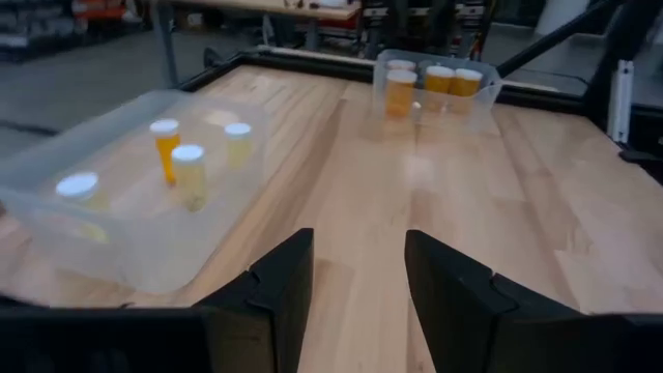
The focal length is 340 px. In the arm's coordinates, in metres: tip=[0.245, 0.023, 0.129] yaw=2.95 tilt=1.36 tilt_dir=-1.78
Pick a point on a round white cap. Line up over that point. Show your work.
Round white cap: at (188, 153)
Going straight down, the gripper lands: below the picture
Error right in the picture: about -0.135 m
Error up in the picture: about 0.185 m
Picture right, in the arm's axes = (cos(yaw), sin(yaw)) = (cos(2.95), sin(2.95)) = (-0.982, 0.190)
Picture up, in the arm's axes = (-sin(yaw), cos(yaw)) = (-0.190, -0.982)
Move = error right * picture right + error up * picture up = -0.135 * (-0.982, 0.190) + 0.185 * (-0.190, -0.982) = (0.097, -0.207) m
Goal = tip + move = (0.245, 0.023) + (0.097, -0.207) = (0.342, -0.184) m
Distance to move = sqrt(0.097^2 + (-0.207)^2) = 0.229 m
Lined up before moving (within 0.02 m)? 0.229 >= 0.02, so no
